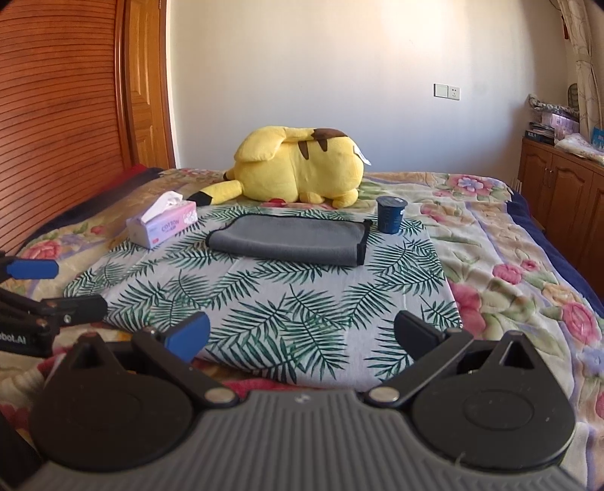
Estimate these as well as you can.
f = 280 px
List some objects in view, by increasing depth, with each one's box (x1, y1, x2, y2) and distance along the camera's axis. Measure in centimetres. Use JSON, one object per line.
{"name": "floral blanket", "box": [65, 205, 461, 391], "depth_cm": 33.6}
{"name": "purple tissue box", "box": [126, 201, 198, 249], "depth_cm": 50.4}
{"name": "gray folded towel", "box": [206, 214, 371, 266], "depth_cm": 51.4}
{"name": "dark blue cup", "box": [376, 196, 408, 234], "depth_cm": 53.9}
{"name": "yellow plush toy", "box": [196, 126, 369, 208], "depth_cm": 74.5}
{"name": "wooden door", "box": [519, 144, 552, 226], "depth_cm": 117.4}
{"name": "wooden door", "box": [126, 0, 174, 169], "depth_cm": 126.9}
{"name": "white wall socket", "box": [448, 86, 460, 100], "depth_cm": 131.5}

